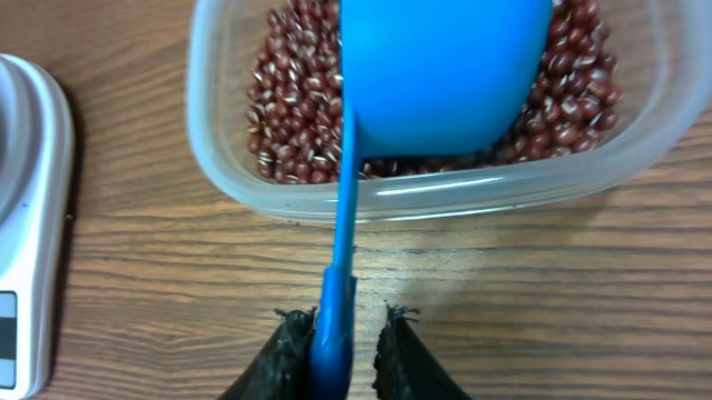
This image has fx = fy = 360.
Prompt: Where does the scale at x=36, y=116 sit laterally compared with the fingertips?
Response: That's 20 centimeters left.

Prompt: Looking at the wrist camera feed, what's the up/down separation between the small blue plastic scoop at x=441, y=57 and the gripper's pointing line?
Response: 7 centimeters up.

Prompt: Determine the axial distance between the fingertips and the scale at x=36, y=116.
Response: Something like 15 centimeters.

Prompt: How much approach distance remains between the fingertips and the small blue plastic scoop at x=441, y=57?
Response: Looks like 2 centimeters.

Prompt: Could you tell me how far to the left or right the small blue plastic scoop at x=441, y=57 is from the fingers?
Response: 2 centimeters right to line up with the small blue plastic scoop at x=441, y=57.

